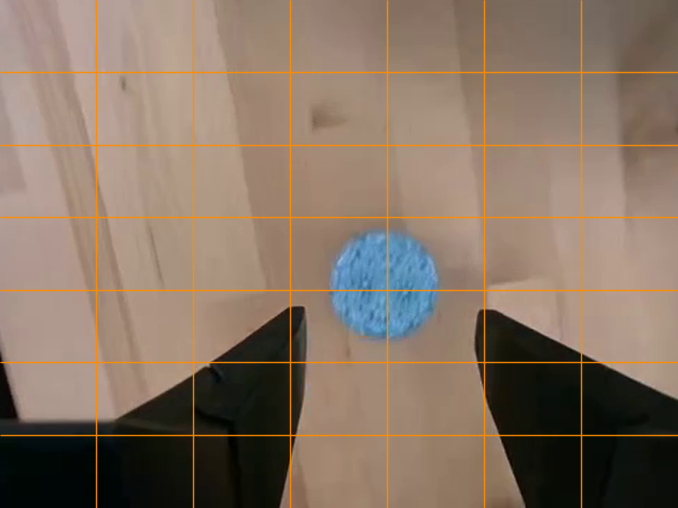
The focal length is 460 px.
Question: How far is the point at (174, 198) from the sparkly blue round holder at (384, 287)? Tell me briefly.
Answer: Roughly 14.5 centimetres in a straight line.

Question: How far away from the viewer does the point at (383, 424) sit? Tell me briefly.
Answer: Roughly 30.9 centimetres from the viewpoint.

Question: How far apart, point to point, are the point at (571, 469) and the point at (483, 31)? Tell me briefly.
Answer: Just about 26.7 centimetres.

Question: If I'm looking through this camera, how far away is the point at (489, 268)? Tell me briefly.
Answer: 29.1 centimetres, roughly.

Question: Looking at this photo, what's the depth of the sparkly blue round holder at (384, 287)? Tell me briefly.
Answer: Maybe 25.6 centimetres.

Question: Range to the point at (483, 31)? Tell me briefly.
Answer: Depth: 27.0 centimetres.

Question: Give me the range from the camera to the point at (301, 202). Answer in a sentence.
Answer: It's about 28.9 centimetres away.

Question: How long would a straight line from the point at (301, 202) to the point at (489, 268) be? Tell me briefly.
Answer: Roughly 12.7 centimetres.

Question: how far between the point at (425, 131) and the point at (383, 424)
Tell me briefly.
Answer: 19.4 centimetres or so.

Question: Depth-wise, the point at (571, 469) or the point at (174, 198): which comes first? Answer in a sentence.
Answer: That's the point at (571, 469).

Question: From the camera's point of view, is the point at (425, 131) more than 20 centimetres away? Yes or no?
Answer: yes

